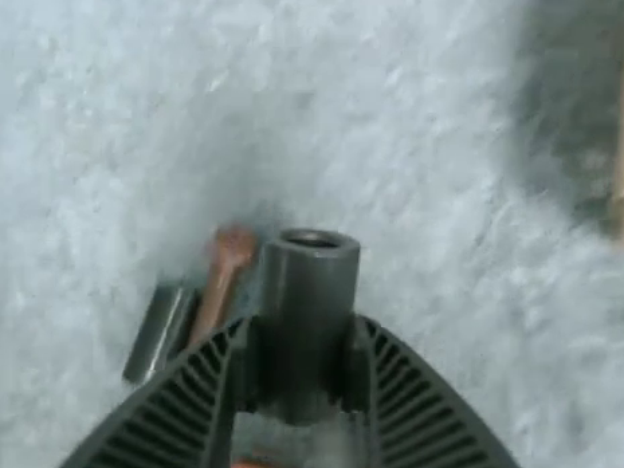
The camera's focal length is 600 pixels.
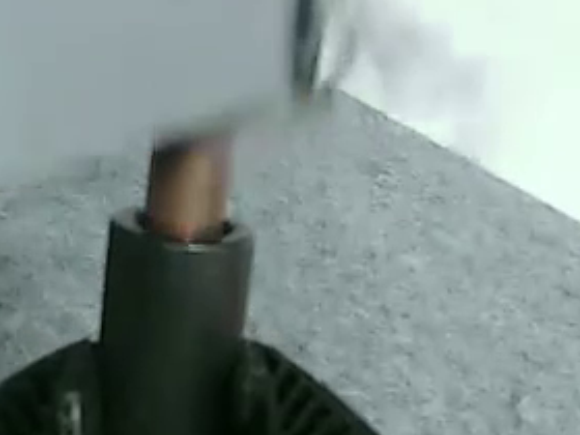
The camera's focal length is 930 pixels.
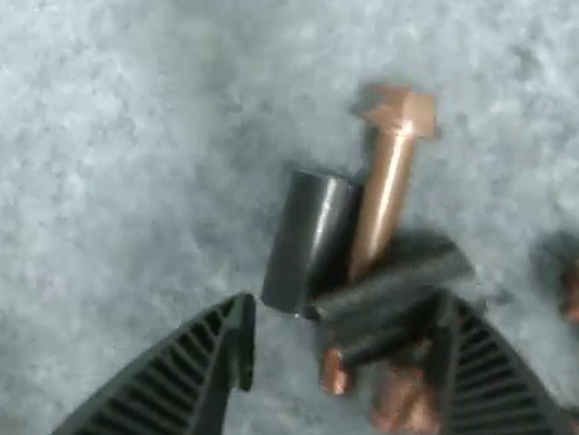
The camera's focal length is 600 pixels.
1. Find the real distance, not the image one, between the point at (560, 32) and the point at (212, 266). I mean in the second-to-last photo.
14.9 inches.
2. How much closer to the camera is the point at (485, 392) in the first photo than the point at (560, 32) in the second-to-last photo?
11.3 inches.
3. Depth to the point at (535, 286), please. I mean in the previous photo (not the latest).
16.3 inches.
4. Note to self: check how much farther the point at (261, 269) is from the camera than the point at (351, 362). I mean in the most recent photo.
1.2 inches.
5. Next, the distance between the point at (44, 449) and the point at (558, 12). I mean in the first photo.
9.1 inches.
